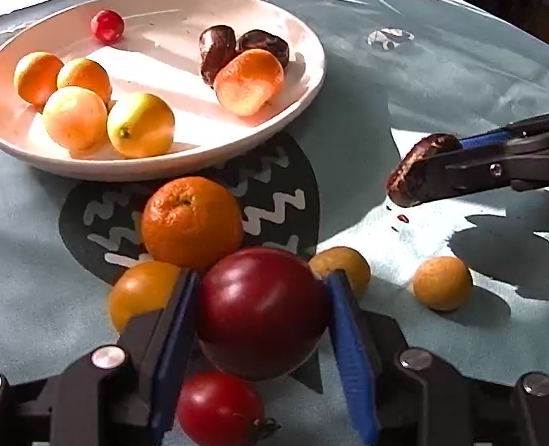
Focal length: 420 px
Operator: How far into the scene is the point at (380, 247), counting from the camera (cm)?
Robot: 21.2
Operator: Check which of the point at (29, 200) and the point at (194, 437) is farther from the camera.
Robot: point at (29, 200)
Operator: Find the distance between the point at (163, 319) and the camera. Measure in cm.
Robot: 9.6
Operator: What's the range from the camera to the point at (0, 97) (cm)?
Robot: 24.0
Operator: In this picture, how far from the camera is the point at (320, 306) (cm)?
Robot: 11.4
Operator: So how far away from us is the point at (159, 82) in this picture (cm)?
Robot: 28.8
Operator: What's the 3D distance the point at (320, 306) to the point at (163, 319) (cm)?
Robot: 4.3
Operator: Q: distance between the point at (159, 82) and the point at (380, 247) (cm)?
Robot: 19.6
